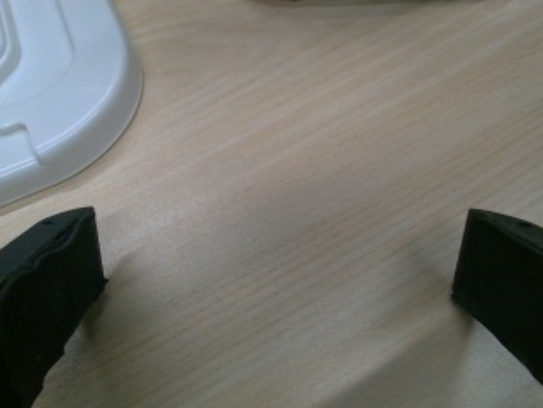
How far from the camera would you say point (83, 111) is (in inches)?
4.08

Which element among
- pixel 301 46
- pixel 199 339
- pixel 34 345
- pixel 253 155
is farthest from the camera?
pixel 301 46

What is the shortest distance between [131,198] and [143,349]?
0.043m

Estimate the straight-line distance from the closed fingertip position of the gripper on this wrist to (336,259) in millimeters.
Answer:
21

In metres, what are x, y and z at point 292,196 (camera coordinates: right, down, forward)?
(0.006, -0.002, 0.111)

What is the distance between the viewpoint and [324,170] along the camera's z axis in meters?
0.115

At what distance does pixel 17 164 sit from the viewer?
9.7 centimetres

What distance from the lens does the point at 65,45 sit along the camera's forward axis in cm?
11.7

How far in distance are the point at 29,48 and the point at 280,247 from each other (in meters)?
0.108

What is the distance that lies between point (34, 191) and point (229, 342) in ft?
0.235

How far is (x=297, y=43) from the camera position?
139mm

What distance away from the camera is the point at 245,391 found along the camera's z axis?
87 mm

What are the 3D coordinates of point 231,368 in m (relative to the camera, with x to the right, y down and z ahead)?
(-0.010, 0.040, 0.089)

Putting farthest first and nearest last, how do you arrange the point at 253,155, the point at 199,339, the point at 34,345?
1. the point at 253,155
2. the point at 199,339
3. the point at 34,345

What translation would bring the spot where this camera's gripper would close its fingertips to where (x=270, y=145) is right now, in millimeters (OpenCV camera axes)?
(-2, -26, 4)

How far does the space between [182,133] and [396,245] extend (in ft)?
0.241

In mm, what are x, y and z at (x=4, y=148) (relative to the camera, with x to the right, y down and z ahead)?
(-75, -16, 98)

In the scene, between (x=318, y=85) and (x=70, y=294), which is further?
(x=318, y=85)

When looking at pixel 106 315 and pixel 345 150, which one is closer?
pixel 106 315

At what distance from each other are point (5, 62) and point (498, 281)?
0.151 metres

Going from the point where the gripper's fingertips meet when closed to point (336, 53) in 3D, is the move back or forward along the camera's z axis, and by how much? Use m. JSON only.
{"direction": "forward", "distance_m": 0.023}

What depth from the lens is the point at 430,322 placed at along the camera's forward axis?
98 millimetres

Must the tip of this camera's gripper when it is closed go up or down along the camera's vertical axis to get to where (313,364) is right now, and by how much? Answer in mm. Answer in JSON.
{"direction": "down", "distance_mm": 32}

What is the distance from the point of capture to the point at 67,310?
0.225 feet

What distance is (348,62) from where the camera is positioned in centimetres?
13.6

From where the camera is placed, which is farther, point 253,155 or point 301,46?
point 301,46

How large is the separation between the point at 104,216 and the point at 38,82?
5.1 cm
